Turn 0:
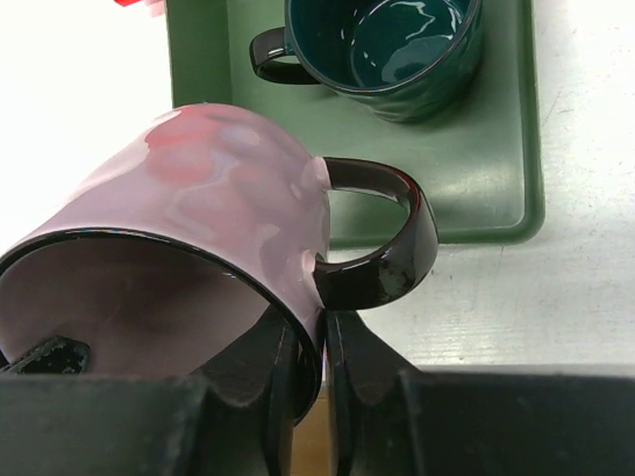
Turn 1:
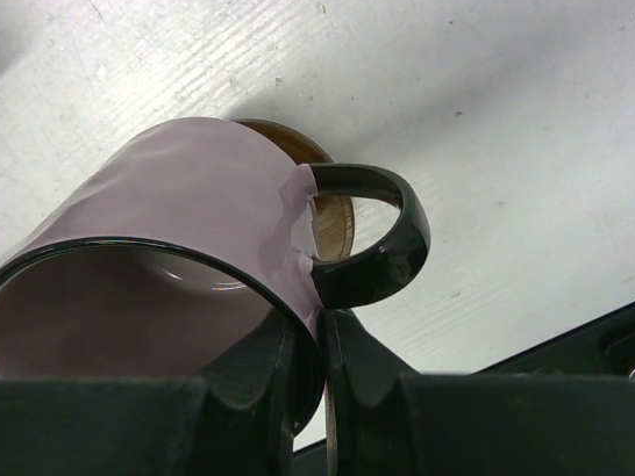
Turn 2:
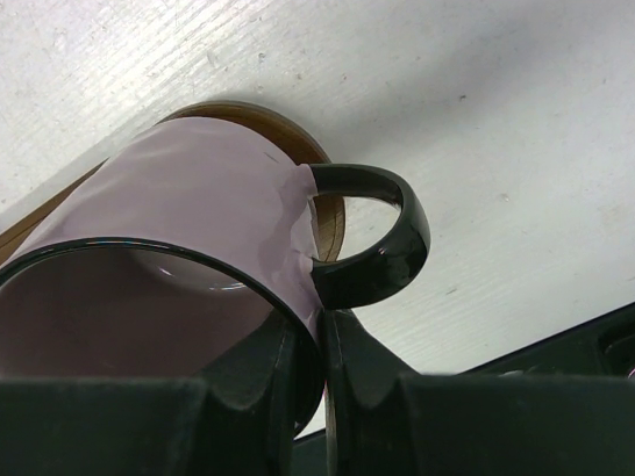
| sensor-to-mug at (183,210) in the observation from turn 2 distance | 4.1 in |
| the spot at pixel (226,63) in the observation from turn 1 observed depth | 8.6 in |
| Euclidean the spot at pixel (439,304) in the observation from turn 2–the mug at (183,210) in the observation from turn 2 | 7.1 in |
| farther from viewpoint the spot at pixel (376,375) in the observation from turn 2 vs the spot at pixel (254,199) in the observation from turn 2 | The spot at pixel (254,199) in the observation from turn 2 |
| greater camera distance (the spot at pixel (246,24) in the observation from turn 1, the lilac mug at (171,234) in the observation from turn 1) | The spot at pixel (246,24) in the observation from turn 1 |
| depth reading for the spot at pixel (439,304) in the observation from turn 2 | 9.8 in |
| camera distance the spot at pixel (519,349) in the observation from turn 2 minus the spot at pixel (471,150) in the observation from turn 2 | 2.0 in |
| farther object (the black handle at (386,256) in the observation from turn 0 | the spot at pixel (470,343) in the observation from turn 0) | The spot at pixel (470,343) in the observation from turn 0 |
